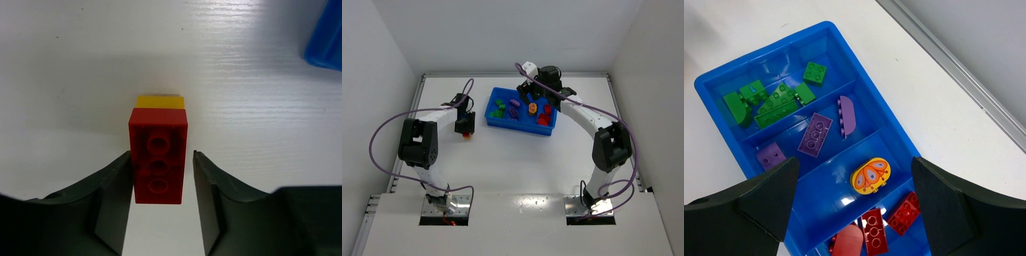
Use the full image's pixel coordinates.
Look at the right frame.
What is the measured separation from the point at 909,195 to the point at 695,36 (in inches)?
17.23

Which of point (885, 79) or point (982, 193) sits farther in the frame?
point (885, 79)

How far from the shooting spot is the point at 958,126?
1.291ft

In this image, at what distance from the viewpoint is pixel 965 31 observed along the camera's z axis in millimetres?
383

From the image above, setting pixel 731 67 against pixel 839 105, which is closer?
pixel 731 67

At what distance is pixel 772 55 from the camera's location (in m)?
0.282

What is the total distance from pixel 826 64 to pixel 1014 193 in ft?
1.364

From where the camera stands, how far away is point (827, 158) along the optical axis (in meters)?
0.337

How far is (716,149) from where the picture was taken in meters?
0.317

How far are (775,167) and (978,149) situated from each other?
1.263 feet

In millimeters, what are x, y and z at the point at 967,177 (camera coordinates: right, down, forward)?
(196, 85, 377)

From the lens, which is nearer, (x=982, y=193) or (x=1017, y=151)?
(x=982, y=193)

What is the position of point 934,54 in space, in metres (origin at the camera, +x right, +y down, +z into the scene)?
(0.151, -0.152, 0.417)

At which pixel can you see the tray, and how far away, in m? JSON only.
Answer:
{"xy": [716, 80], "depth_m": 0.263}

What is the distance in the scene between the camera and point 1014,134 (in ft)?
1.342

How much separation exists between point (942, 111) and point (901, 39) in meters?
0.163

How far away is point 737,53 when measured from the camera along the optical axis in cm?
35.2

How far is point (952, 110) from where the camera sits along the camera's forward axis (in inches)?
15.67

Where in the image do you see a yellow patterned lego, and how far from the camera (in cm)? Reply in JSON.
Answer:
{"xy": [870, 175], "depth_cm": 31.2}

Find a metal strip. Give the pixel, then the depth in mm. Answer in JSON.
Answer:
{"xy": [962, 80], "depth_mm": 414}
